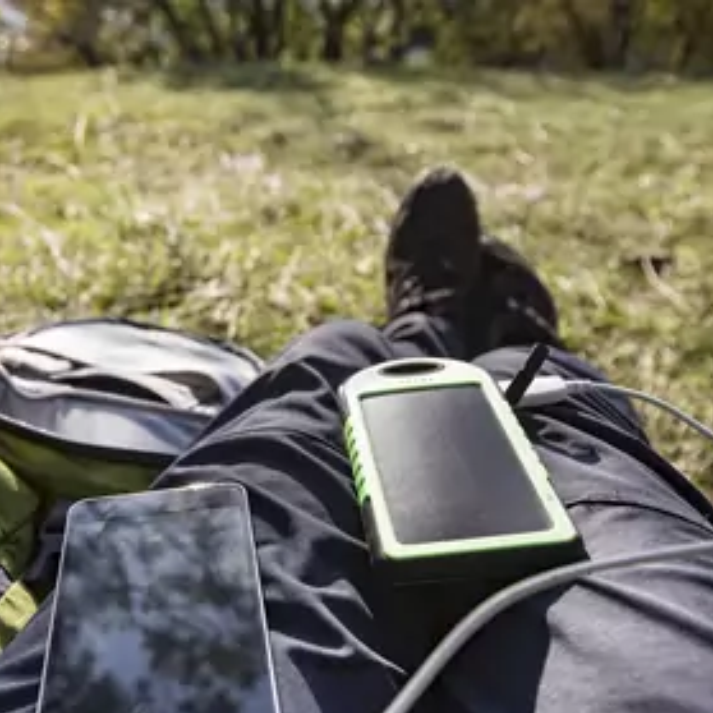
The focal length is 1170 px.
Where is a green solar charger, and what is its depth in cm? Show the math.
Location: (451, 476)
Opposite edges: (361, 371), (530, 573)
Size in pixels = √((530 − 361)² + (573 − 371)²) = 263 px
Real size ≈ 10.2 cm
Distance = focal length × real size ÷ size in pixels = 1170 × 10.2 ÷ 263 = 45.4 cm
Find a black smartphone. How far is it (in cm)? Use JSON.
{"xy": [157, 673], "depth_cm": 40.3}
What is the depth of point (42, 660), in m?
0.406
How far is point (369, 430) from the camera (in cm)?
48.8
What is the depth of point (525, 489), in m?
0.440
